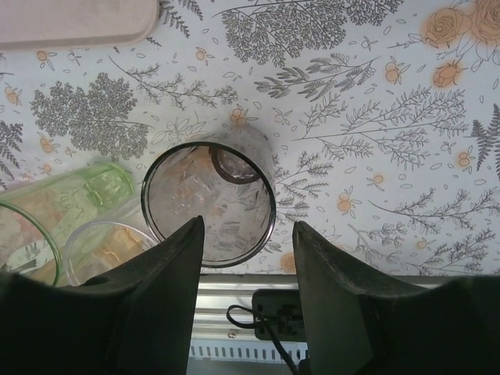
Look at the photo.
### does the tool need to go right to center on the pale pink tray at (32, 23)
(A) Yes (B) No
B

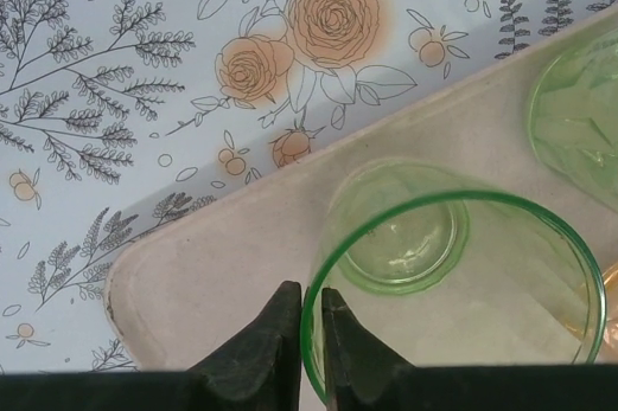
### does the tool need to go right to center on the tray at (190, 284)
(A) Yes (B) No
B

